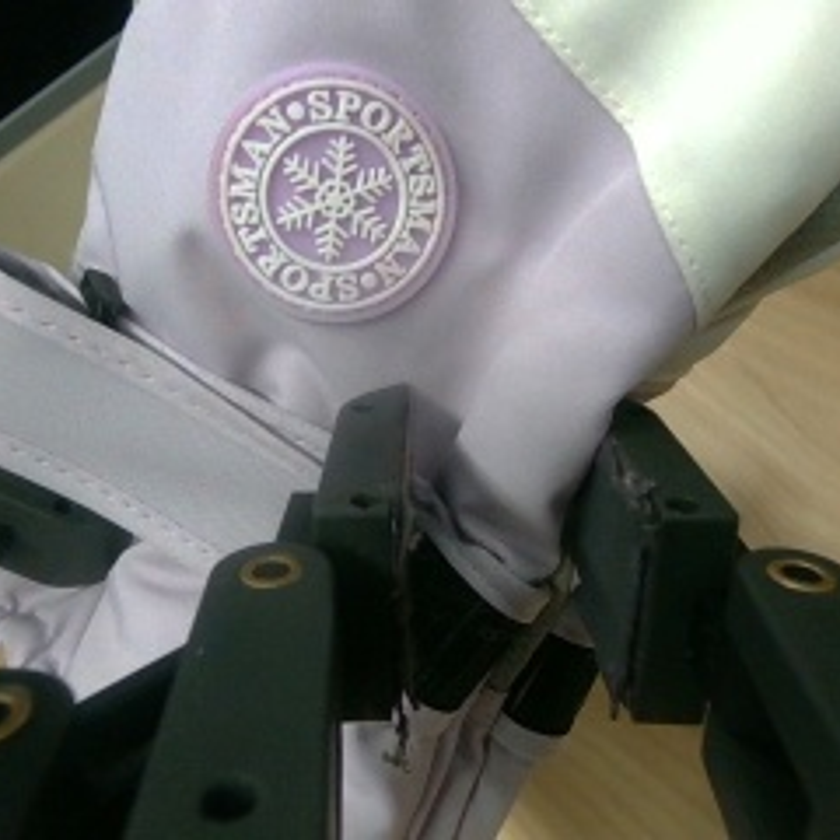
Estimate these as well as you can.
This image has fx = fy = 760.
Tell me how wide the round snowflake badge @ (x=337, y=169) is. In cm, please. 2.7
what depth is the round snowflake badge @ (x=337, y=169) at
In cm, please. 8.5
